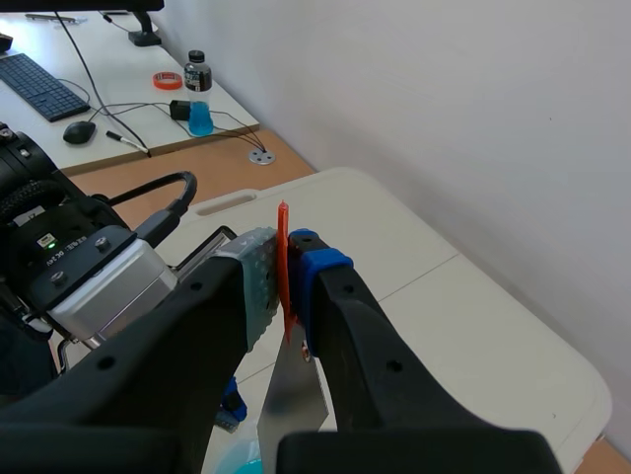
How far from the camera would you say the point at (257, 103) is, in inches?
47.6 in
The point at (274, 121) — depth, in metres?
1.168 m
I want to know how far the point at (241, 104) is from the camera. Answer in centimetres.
129.1 cm
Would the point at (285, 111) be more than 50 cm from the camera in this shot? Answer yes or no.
yes
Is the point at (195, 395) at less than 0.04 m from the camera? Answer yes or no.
no
